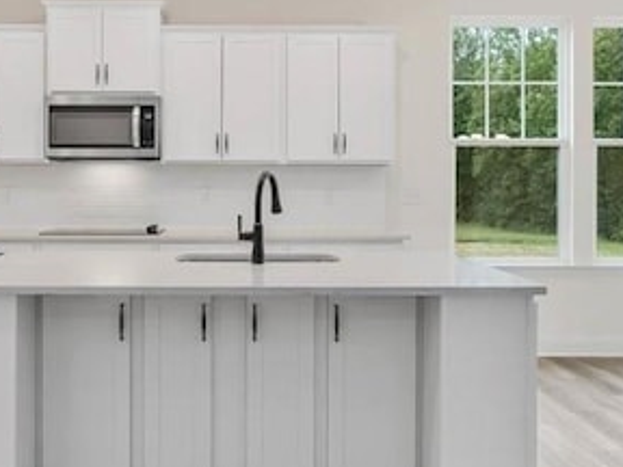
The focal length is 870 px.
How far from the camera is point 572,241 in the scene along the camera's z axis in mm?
6383

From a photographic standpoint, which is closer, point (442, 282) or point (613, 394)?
point (442, 282)

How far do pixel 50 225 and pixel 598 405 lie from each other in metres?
3.68

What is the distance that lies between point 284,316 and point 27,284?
0.91 meters

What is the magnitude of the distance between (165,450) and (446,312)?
3.72 feet

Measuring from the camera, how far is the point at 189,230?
5917 mm

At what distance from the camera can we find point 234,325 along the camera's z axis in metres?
3.15

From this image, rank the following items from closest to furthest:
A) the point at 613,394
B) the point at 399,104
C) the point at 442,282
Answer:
1. the point at 442,282
2. the point at 613,394
3. the point at 399,104

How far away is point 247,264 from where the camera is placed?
3431 mm

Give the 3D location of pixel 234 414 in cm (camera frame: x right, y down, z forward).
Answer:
(-28, 65, 317)

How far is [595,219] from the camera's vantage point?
6416mm

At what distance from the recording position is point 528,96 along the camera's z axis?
6.38 m

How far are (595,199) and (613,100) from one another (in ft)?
2.39

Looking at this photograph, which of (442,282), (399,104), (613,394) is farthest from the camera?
(399,104)

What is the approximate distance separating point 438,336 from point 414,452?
1.78 feet

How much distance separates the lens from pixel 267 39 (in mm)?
5723

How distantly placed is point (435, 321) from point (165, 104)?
3.27m

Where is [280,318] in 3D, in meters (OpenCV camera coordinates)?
(-0.12, 0.30, 3.15)

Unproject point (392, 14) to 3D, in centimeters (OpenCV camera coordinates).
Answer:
(57, -156, 616)

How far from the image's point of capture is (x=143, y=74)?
5608 millimetres

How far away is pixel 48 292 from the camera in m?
2.72

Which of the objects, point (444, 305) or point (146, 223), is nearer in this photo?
point (444, 305)

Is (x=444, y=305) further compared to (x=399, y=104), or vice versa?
(x=399, y=104)
